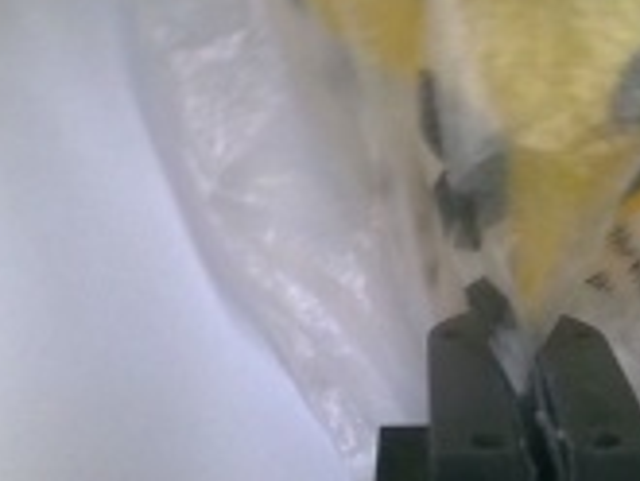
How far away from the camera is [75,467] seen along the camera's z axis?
0.400 feet

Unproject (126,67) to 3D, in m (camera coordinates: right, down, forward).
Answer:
(-0.032, -0.028, 0.150)

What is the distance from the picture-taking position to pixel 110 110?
149 millimetres

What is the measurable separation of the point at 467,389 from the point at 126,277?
0.069 meters

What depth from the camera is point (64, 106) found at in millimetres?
154

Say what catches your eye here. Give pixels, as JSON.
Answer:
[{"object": "plastic bag", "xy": [273, 254]}]

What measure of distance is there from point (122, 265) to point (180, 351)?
18 mm

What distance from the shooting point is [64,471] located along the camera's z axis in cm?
12.2

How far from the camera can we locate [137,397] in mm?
126

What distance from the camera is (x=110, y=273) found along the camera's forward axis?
0.449ft

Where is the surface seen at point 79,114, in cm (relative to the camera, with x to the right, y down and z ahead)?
(-4.0, -2.1, 15.3)

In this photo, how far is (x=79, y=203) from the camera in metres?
0.144

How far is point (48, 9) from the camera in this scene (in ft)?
0.541
